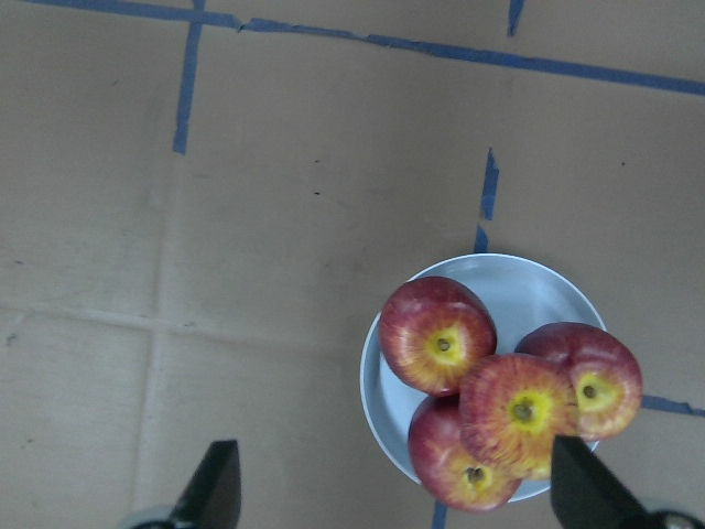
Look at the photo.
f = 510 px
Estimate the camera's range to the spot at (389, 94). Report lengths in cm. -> 37.2 cm
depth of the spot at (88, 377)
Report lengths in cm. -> 39.3 cm
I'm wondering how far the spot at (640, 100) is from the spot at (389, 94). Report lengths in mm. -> 180 mm
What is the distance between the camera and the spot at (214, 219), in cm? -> 38.2 cm
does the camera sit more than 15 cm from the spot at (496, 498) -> yes
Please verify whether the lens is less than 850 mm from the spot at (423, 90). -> yes
